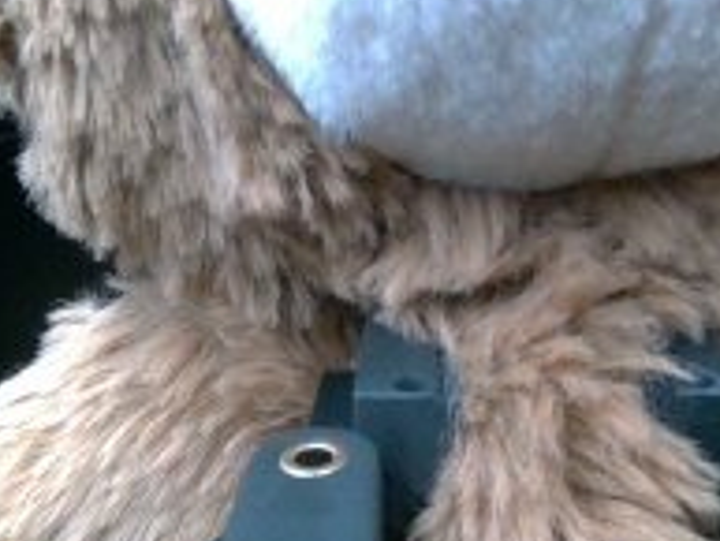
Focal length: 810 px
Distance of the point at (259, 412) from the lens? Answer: It's about 9 centimeters away.
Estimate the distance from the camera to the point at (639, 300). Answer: Approximately 9 centimeters.
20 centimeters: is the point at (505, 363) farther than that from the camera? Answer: No.
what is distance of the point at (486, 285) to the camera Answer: I'd say 9 centimeters.
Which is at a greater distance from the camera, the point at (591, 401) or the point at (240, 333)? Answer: The point at (240, 333).
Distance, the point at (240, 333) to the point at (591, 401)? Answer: That's roughly 4 centimeters.
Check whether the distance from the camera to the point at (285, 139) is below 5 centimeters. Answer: No.
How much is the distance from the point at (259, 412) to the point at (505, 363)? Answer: I get 3 centimeters.
